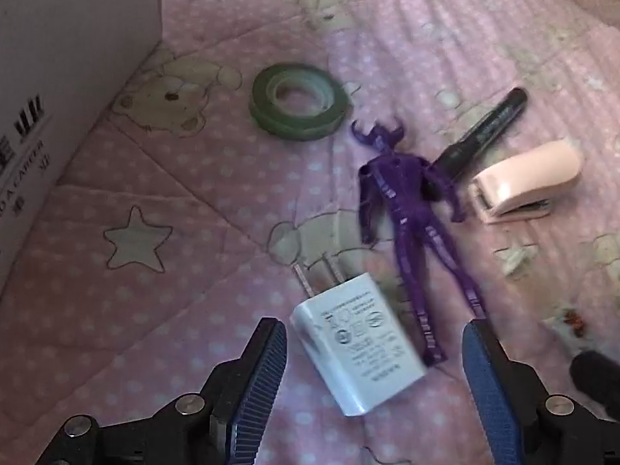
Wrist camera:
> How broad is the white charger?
3.2 centimeters
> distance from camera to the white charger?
12.5 centimeters
